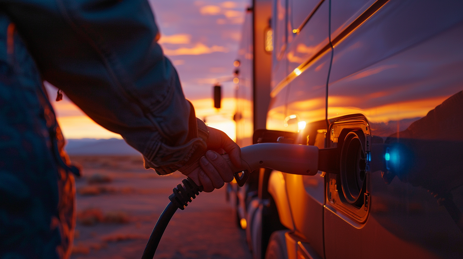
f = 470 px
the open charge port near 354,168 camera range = 78.8 centimeters.
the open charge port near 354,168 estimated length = 12.5 centimeters.
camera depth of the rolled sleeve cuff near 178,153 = 76.6 centimeters.
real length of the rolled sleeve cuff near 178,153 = 12.0 centimeters.
